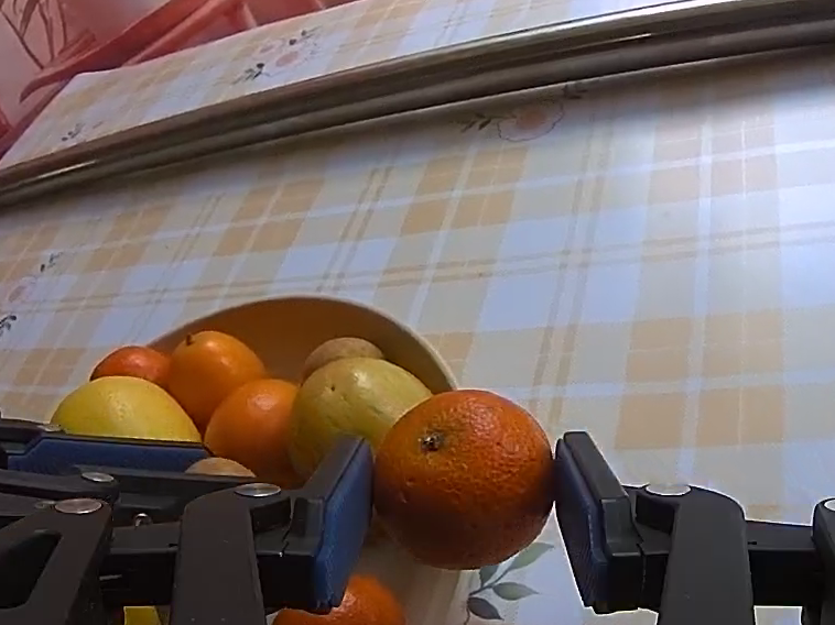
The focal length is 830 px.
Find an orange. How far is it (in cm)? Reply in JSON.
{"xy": [461, 472], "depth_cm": 12.6}
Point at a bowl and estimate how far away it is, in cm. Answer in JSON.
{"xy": [283, 328], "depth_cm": 29.4}
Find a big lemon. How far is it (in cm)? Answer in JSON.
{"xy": [130, 407], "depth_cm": 24.1}
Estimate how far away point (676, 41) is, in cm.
34.1
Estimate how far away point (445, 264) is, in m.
0.321
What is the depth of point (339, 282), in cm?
33.8
